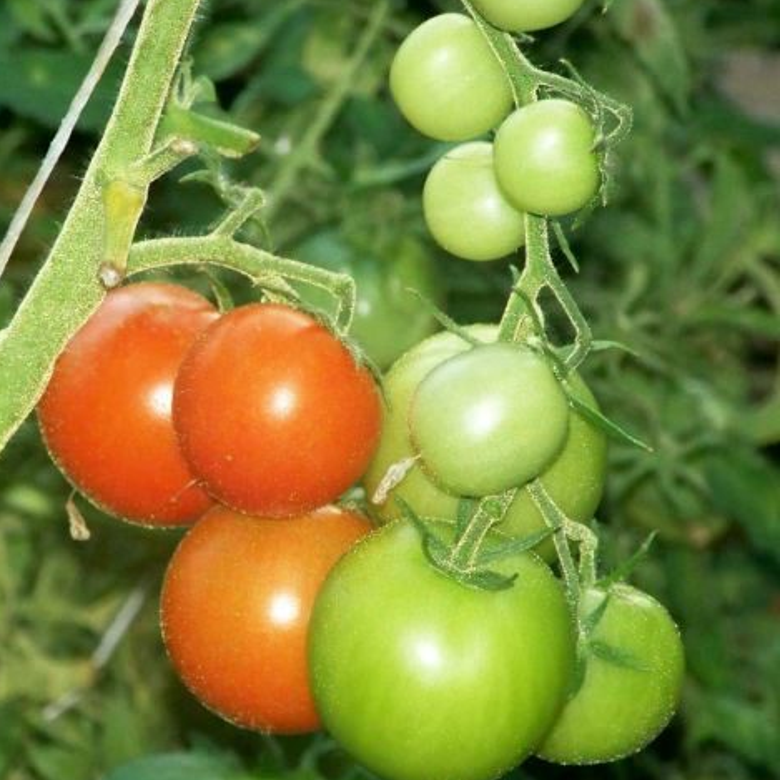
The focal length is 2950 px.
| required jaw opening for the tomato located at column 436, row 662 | 2.2 inches |
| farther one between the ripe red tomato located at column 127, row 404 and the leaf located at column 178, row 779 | the leaf |
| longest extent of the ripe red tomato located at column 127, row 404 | 2.2 inches |
